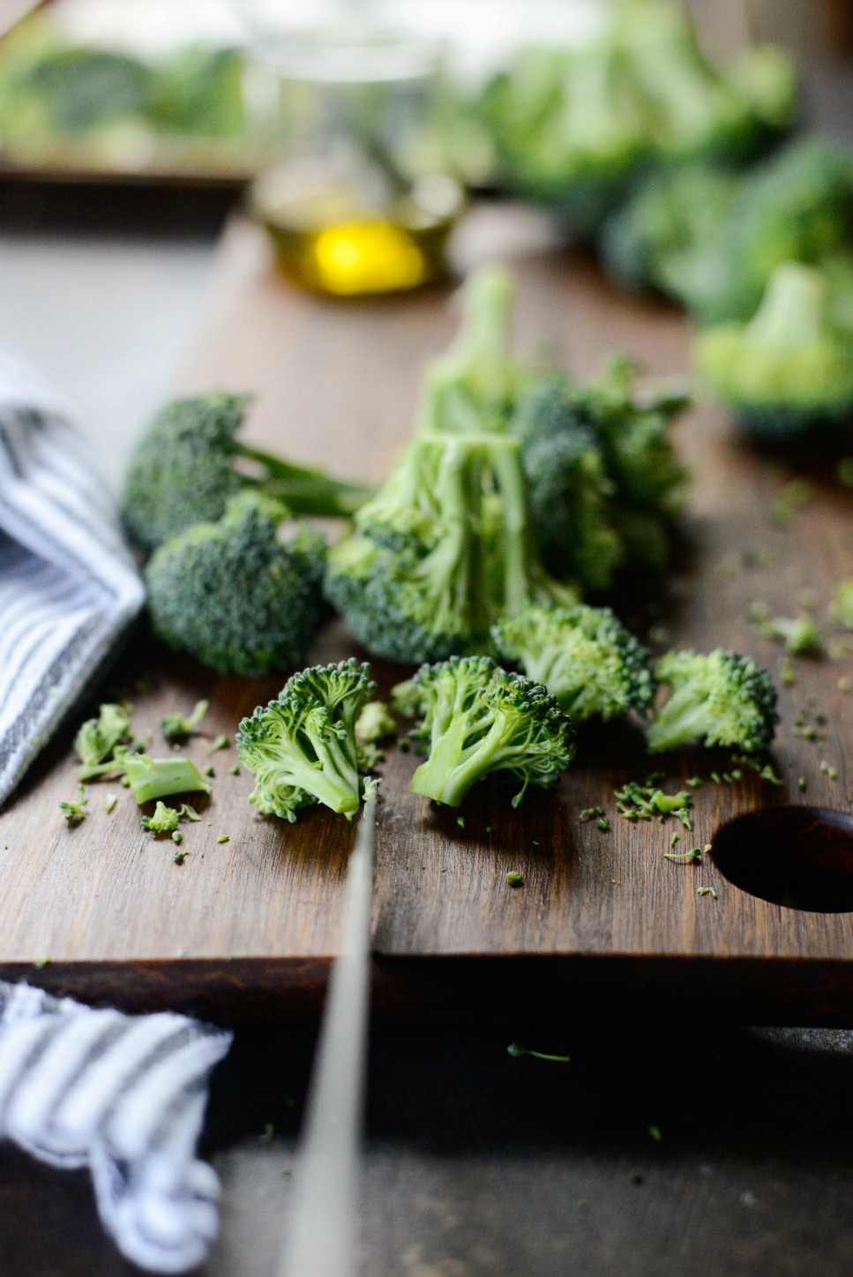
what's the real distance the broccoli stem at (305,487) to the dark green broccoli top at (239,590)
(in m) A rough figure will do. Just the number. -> 0.08
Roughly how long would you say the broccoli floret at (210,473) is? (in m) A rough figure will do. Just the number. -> 0.08
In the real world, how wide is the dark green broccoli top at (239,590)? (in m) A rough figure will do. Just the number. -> 0.05
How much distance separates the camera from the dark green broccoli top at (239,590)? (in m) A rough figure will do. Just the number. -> 0.55
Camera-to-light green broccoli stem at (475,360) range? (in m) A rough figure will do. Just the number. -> 0.67
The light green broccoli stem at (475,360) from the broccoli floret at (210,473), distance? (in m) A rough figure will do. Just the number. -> 0.13
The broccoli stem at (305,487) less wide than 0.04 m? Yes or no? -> yes
